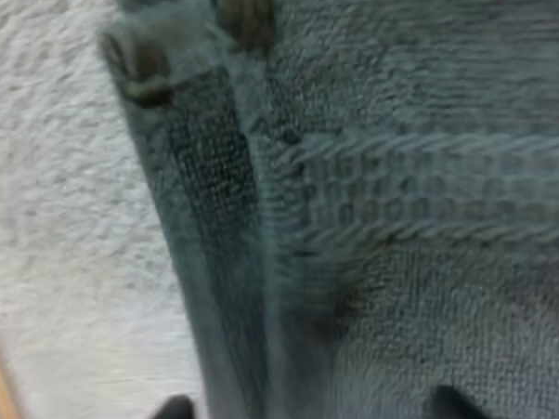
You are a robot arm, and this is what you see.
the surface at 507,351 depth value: 12 cm
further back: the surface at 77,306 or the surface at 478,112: The surface at 77,306
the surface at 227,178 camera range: 12 cm
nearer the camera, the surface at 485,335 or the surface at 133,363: The surface at 485,335
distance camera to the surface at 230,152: 12 cm
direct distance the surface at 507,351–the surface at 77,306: 11 cm
